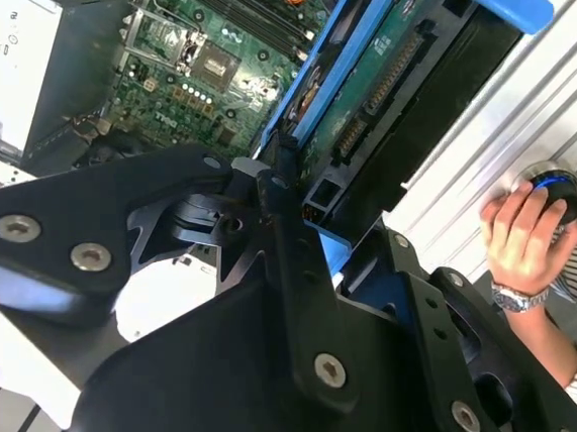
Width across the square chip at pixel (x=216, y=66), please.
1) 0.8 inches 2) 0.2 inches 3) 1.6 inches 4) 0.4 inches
3
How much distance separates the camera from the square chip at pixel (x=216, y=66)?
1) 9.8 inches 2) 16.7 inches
2
